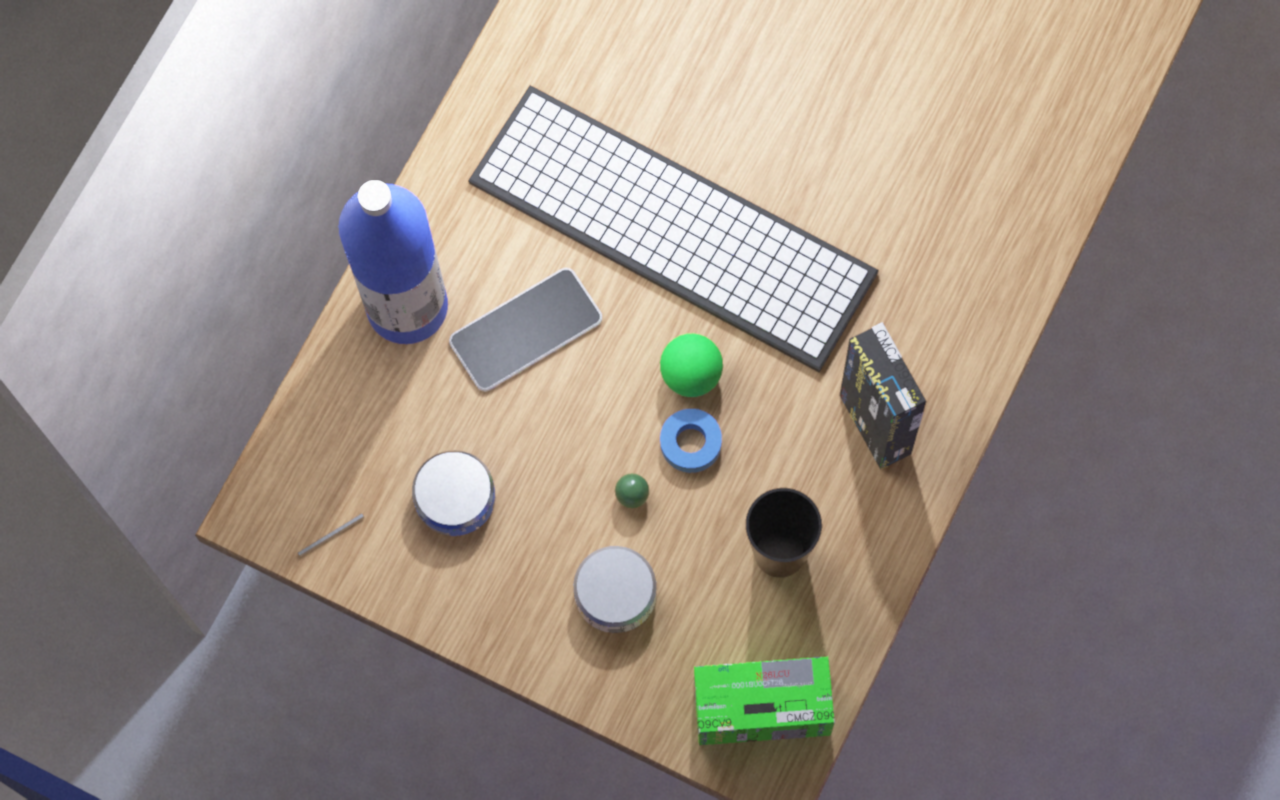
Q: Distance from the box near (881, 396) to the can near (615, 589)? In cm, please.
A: 34
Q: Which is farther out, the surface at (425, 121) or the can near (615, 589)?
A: surface at (425, 121)
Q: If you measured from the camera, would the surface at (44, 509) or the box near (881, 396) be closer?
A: box near (881, 396)
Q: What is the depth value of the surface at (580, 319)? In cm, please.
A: 280
